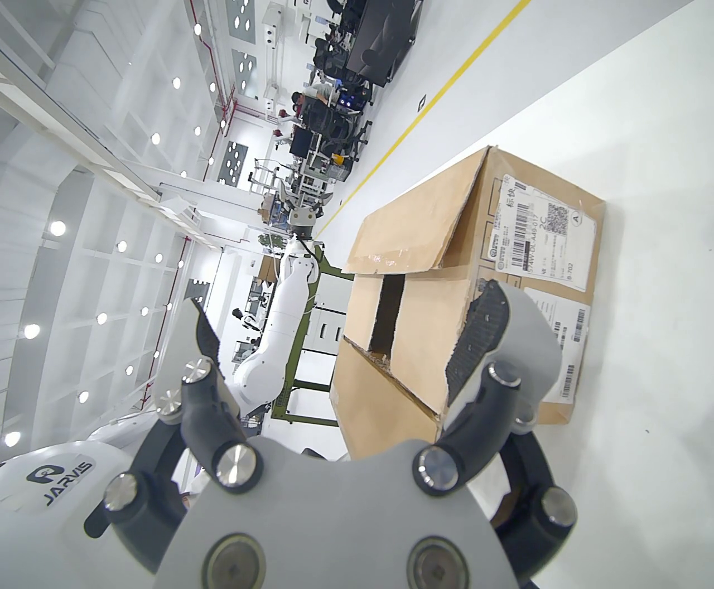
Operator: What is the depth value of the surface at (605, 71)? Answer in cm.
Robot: roughly 26.9 centimetres
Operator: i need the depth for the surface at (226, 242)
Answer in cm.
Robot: roughly 695.2 centimetres
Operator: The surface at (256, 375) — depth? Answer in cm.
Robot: roughly 60.2 centimetres
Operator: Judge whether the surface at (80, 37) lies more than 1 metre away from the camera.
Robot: yes
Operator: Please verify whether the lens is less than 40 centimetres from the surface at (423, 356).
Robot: yes
